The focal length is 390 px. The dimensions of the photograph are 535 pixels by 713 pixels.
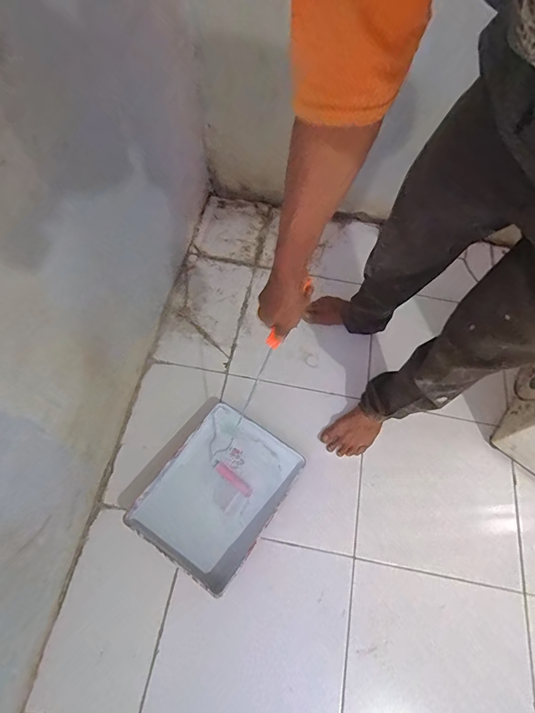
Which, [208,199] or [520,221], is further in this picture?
[208,199]

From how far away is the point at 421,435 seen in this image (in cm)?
105.6

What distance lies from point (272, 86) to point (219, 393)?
87.1 centimetres

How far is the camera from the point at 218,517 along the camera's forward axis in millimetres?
929

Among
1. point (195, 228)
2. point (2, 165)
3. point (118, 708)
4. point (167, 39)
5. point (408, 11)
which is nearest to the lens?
point (408, 11)

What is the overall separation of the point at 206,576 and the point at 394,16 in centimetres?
96.1

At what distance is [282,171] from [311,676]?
53.20 inches

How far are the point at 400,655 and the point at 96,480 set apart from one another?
2.645 feet

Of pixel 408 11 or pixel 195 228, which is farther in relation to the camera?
pixel 195 228

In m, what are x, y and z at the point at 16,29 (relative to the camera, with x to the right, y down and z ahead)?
(-0.307, -0.400, 0.473)

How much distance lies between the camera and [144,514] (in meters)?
0.897

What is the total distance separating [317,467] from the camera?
101.2 cm

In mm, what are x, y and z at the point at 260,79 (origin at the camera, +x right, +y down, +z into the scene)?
(-20, -752, 1052)

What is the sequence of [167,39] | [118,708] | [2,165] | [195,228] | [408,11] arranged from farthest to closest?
[195,228], [167,39], [118,708], [2,165], [408,11]

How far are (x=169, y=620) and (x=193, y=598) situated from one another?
64 millimetres

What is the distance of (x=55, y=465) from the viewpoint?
0.752 m

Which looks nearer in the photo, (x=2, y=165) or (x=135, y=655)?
(x=2, y=165)

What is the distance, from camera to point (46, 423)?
0.695 m

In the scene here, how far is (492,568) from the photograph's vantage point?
944 millimetres

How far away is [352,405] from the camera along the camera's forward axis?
1075mm

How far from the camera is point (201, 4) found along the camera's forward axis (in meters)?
0.937

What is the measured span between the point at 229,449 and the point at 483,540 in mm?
679

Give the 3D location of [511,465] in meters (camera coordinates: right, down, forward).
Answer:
(0.651, 0.290, 1.033)
